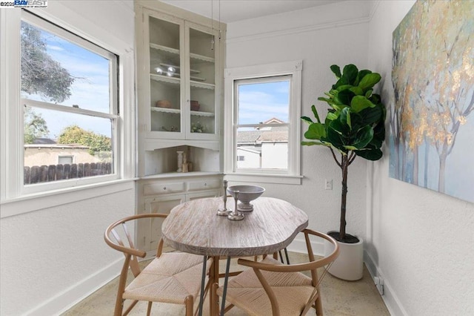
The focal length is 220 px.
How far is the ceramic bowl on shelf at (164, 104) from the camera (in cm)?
271.3
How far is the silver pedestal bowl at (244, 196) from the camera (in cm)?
156.4
